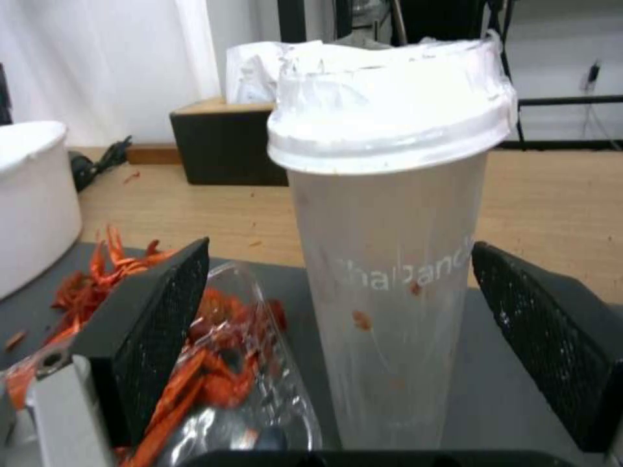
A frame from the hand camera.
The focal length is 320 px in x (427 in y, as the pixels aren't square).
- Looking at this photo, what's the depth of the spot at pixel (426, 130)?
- 98 millimeters
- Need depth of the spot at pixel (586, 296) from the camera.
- 84 millimeters
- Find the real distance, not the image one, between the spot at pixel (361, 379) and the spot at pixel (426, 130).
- 88 millimeters
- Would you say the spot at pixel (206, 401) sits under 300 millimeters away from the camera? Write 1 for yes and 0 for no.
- 1
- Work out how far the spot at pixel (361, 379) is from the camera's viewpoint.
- 144 millimeters
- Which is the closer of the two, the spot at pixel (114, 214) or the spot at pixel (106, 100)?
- the spot at pixel (114, 214)
